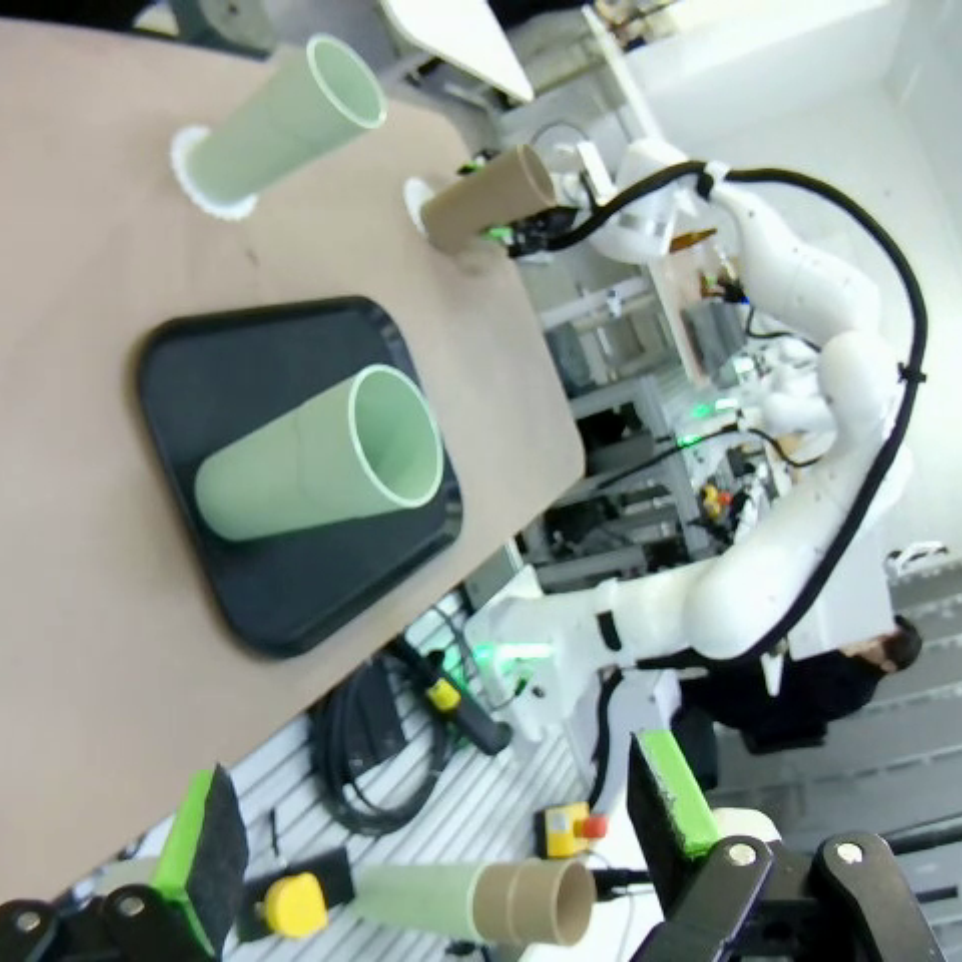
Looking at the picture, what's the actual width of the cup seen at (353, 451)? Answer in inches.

2.8 inches

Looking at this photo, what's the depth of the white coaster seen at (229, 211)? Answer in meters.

0.597 meters

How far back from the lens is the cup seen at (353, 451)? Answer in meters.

0.394 meters

